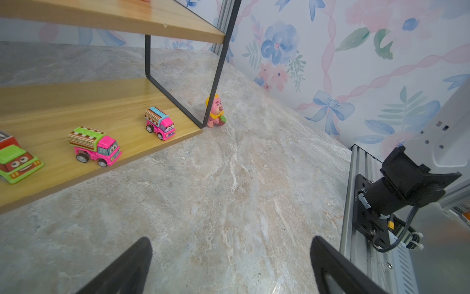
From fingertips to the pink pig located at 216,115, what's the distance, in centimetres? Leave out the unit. 30.1
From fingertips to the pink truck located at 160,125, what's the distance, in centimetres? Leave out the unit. 23.2
